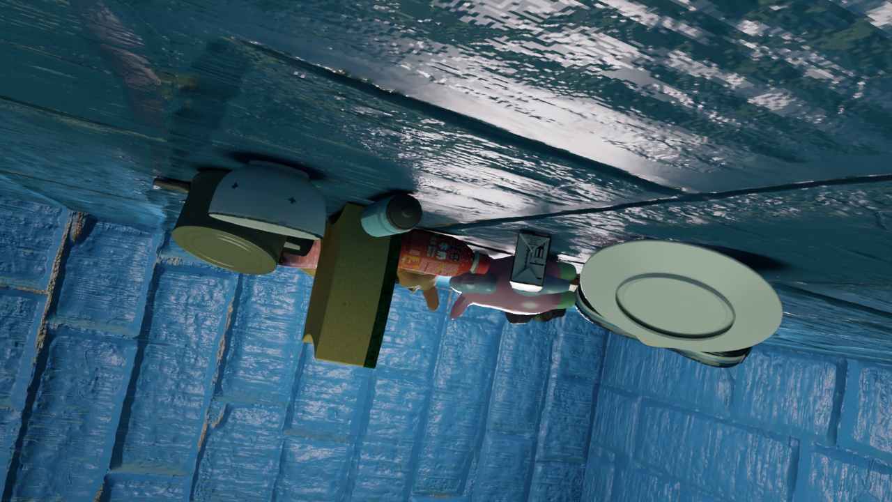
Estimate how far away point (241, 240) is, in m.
0.94
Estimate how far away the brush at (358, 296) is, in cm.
89.0
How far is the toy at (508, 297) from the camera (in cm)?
98.0
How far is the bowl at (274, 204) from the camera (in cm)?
63.6
